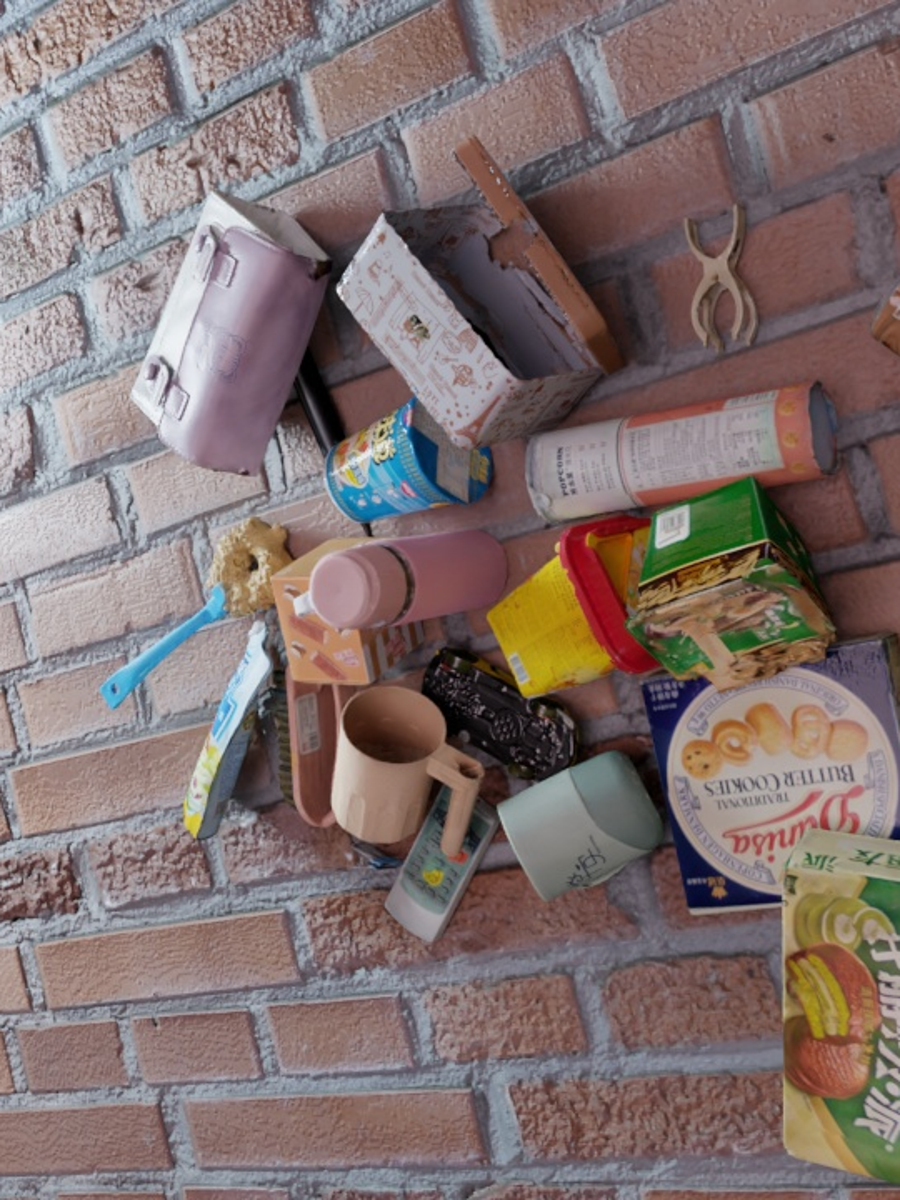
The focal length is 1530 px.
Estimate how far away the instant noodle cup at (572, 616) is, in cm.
114.1
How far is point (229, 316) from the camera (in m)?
1.227
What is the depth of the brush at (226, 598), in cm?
138.1
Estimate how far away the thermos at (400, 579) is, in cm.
117.2
